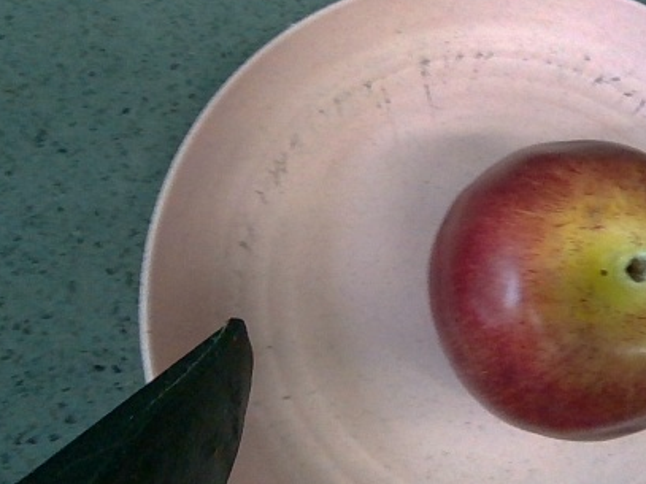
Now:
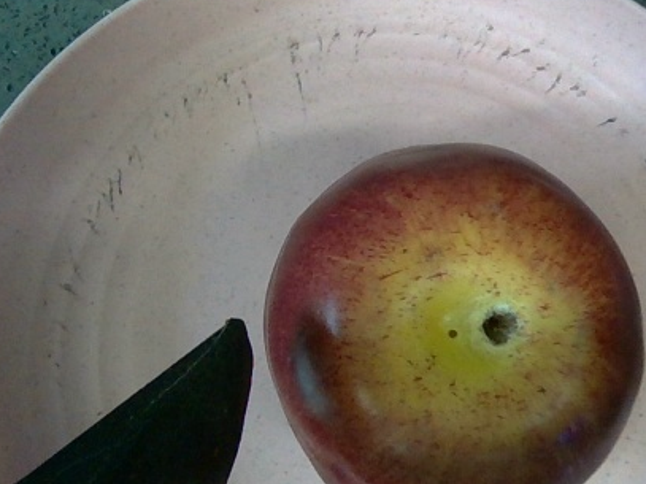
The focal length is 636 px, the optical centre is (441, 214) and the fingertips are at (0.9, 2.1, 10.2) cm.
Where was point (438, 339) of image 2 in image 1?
[595, 275]
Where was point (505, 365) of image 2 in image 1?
[644, 296]
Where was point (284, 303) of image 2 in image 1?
[474, 245]
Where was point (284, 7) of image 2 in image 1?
[420, 30]
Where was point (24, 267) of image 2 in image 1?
[214, 225]
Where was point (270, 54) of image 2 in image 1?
[406, 68]
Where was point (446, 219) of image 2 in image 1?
[603, 188]
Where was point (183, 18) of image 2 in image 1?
[343, 34]
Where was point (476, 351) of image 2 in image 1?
[622, 285]
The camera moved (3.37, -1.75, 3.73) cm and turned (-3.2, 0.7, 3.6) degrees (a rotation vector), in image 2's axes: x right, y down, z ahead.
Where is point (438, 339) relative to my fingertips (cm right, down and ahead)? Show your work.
Match in image 1: (595, 275)
Lens distortion: small
Without the rotation = (595, 275) rotated by (3.2, -0.7, -3.6) degrees = (589, 230)
Disparity in x = 589 - 438 = 151 px
Pixels from centre = 589 - 441 = 148 px
Depth = (focal length * move right - pixels from centre * move ahead) / disparity = (636 * 3.37 - 148 * 3.73) / 151 = (2143.32 - 552.04) / 151 = 1591.28 / 151 = 10.5 cm
Right of the camera = (x - centre x) * depth / focal length = (438 - 441) * 10.5 / 636 = 0.0 cm
Down from the camera = (y - centre y) * depth / focal length = (339 - 214) * 10.5 / 636 = 2.1 cm
From the fingertips = (right, down, depth) - fingertips = (0.0, 2.1, 10.5) - (0.9, 2.1, 10.2) = (-0.9, 0.0, 0.3) cm
If I closed now, would that point be between the fingertips? yes
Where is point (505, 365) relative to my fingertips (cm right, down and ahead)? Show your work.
Match in image 1: (644, 296)
Lens distortion: small
Without the rotation = (644, 296) rotated by (3.2, -0.7, -3.6) degrees = (638, 247)
Disparity in x = 638 - 505 = 133 px
Pixels from centre = 638 - 441 = 197 px
Depth = (focal length * move right - pixels from centre * move ahead) / disparity = (636 * 3.37 - 197 * 3.73) / 133 = (2143.32 - 734.81) / 133 = 1408.51 / 133 = 10.6 cm
Right of the camera = (x - centre x) * depth / focal length = (505 - 441) * 10.6 / 636 = 1.1 cm
Down from the camera = (y - centre y) * depth / focal length = (365 - 214) * 10.6 / 636 = 2.5 cm
From the fingertips = (right, down, depth) - fingertips = (1.1, 2.5, 10.6) - (0.9, 2.1, 10.2) = (0.2, 0.4, 0.4) cm
If I closed now, would that point be between the fingertips? yes
